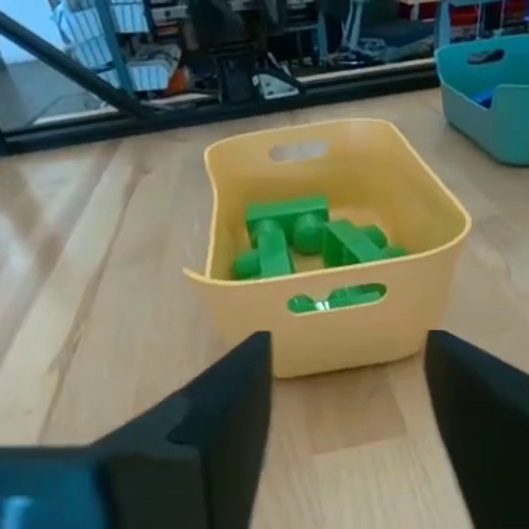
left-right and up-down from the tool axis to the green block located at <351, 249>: right: 1.9 cm, down: 3.6 cm
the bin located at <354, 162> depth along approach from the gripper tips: 28.0 cm
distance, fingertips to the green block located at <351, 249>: 18.6 cm
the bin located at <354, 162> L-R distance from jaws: right: 2.9 cm
